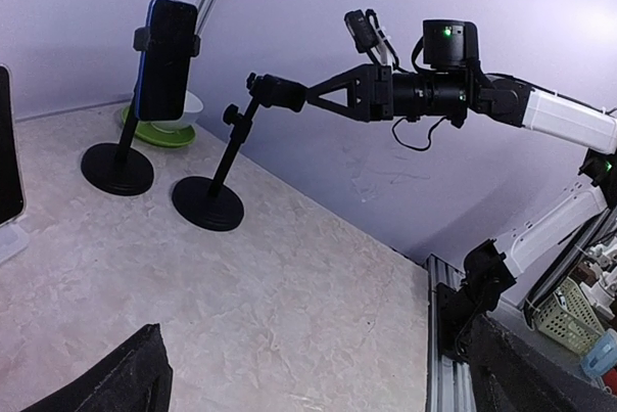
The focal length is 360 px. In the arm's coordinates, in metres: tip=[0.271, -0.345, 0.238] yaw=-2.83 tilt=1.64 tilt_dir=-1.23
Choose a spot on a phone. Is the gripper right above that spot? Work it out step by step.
Phone: pixel (160, 94)
Going straight down, the gripper lands: below the picture
Gap right in the picture ~ -0.168 m
Gap up in the picture ~ 0.332 m
Picture right, in the arm's axes = (cos(yaw), sin(yaw)) = (cos(-2.83), sin(-2.83)) = (-0.952, -0.307)
Picture up, in the arm's axes = (-sin(yaw), cos(yaw)) = (0.307, -0.952)
Move = gap right * picture right + gap up * picture up = -0.168 * (-0.952, -0.307) + 0.332 * (0.307, -0.952) = (0.262, -0.264) m
Target = tip + move = (0.271, -0.345) + (0.262, -0.264) = (0.533, -0.609) m
Distance to move = sqrt(0.262**2 + (-0.264)**2) = 0.372 m
Lined up (within 0.02 m)? 0.372 >= 0.02, so no
